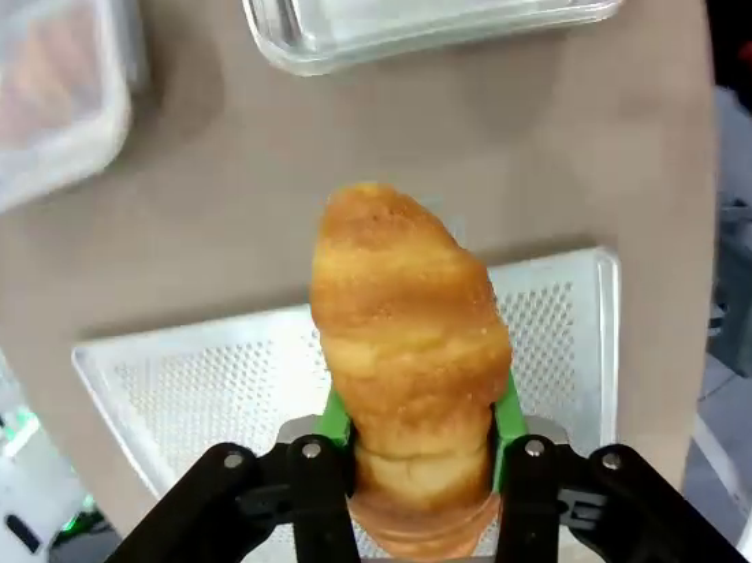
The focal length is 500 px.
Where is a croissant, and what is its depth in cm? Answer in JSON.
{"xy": [404, 305], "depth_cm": 10.7}
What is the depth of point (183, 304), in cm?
31.2
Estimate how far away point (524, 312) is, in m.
0.322
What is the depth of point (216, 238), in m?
0.296
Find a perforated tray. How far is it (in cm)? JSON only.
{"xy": [177, 391], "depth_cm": 33.7}
